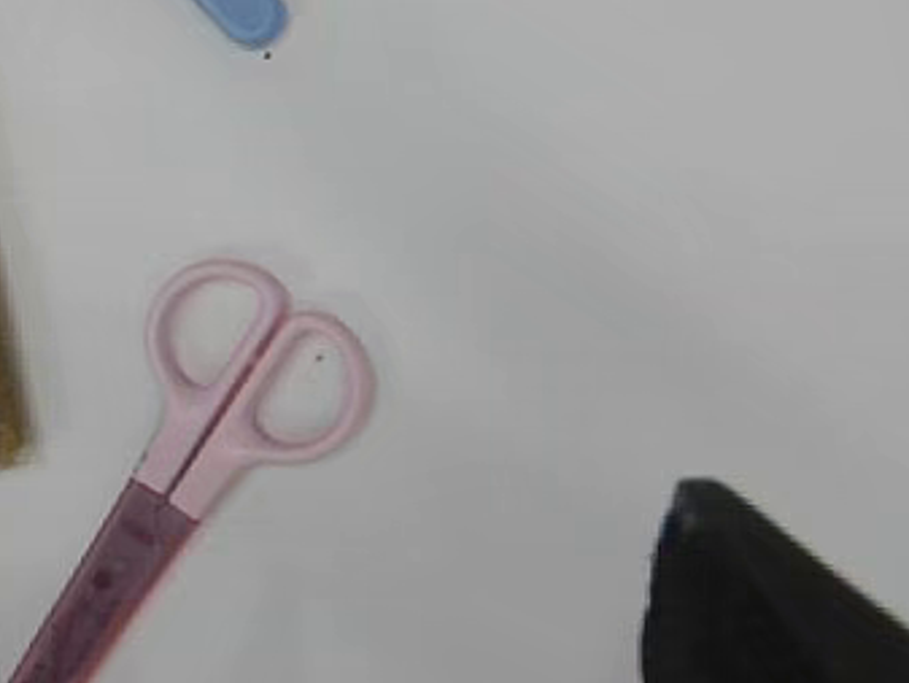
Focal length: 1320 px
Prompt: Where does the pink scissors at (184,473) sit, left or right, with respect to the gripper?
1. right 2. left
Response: 2. left

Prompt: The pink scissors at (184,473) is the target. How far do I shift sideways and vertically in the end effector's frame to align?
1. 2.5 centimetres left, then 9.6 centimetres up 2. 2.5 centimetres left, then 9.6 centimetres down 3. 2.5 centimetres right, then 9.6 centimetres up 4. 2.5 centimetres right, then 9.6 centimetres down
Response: 2. 2.5 centimetres left, then 9.6 centimetres down

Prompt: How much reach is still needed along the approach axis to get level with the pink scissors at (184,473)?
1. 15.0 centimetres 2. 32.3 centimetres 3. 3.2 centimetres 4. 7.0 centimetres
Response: 1. 15.0 centimetres

